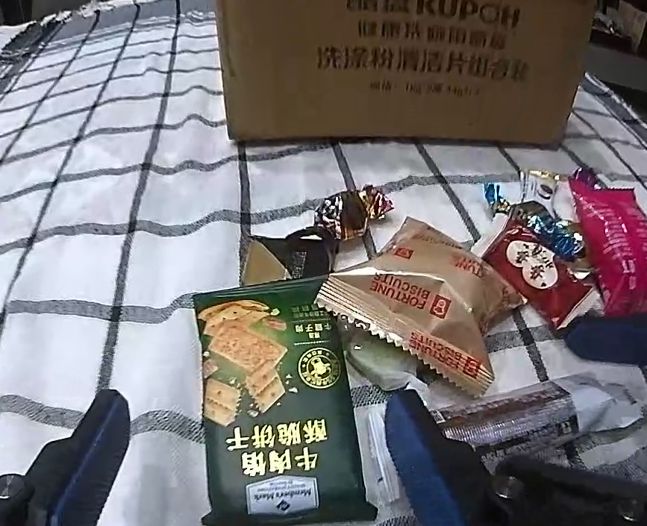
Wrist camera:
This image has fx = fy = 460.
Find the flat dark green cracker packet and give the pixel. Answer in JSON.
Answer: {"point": [281, 406]}
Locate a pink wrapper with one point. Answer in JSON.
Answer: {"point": [624, 242]}
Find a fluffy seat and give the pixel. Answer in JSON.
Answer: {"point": null}
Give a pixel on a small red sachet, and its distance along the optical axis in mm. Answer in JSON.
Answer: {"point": [539, 275], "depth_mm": 183}
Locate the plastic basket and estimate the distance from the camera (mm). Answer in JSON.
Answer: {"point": null, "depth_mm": null}
